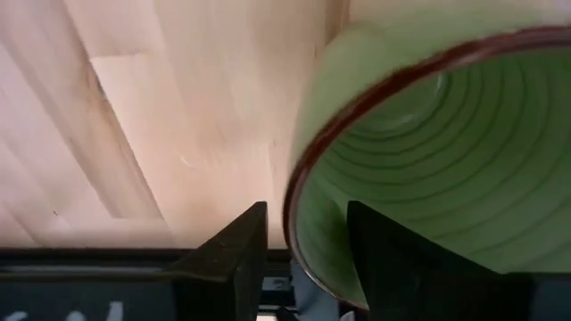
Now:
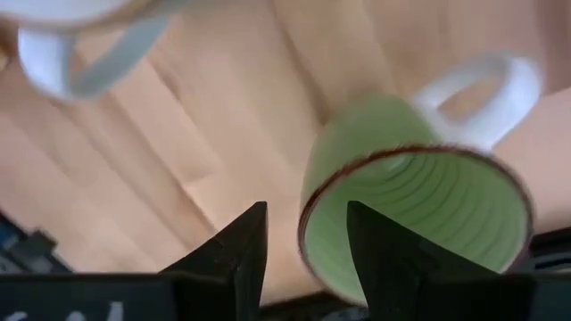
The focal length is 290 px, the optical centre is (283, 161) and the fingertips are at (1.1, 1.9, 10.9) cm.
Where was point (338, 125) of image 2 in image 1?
[365, 30]
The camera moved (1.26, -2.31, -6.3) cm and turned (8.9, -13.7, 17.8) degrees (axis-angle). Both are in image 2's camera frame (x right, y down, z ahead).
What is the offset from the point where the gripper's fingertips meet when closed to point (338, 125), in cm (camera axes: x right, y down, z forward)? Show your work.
Same point in image 1: (365, 30)
Lens distortion: small
With the camera's turn undone = (365, 30) rotated by (-8.9, 13.7, -17.8) degrees = (398, 43)
Parallax in y = 43 - 125 = -82 px
Pixels from centre = 43 - 161 = -118 px
Depth = (focal length * move down - pixels from centre * move ahead) / parallax = (290 * (-2.31) - (-118) * (-6.3)) / (-82) = (-669.9 - 743.4) / (-82) = -1413.3 / (-82) = 17.2 cm
Right of the camera = (x - centre x) * depth / focal length = (338 - 283) * 17.2 / 290 = 3.3 cm
Down from the camera = (y - centre y) * depth / focal length = (125 - 161) * 17.2 / 290 = -2.1 cm
Offset = (right, down, depth) - fingertips = (3.3, -2.1, 17.2) - (1.1, 1.9, 10.9) = (2.2, -4.0, 6.3) cm
Between the fingers? no
